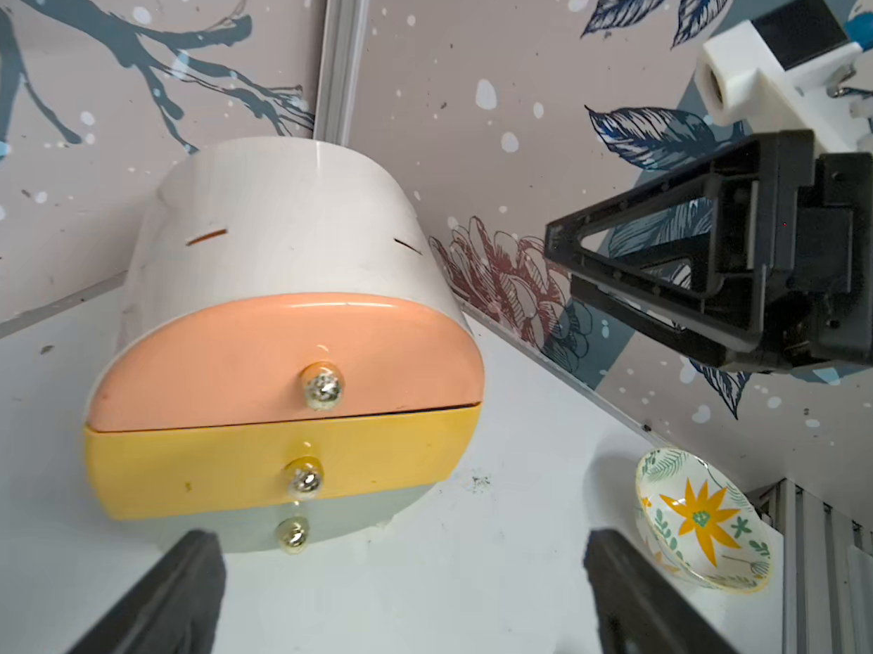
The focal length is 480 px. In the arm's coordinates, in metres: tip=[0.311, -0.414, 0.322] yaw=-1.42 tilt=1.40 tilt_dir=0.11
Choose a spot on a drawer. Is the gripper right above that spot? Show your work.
Drawer: at (285, 350)
Where the gripper would land: below the picture
Error right in the picture ≈ -0.043 m
Error up in the picture ≈ 0.125 m
Picture right, in the arm's axes = (cos(yaw), sin(yaw)) = (cos(-1.42), sin(-1.42)) = (0.150, -0.989)
Picture up, in the arm's axes = (-sin(yaw), cos(yaw)) = (0.989, 0.150)
Move = error right * picture right + error up * picture up = -0.043 * (0.150, -0.989) + 0.125 * (0.989, 0.150) = (0.117, 0.061) m
New position = tip + move = (0.311, -0.414) + (0.117, 0.061) = (0.428, -0.353) m
Distance to move = sqrt(0.117^2 + 0.061^2) = 0.132 m
Lined up (within 0.02 m)? 0.132 >= 0.02, so no
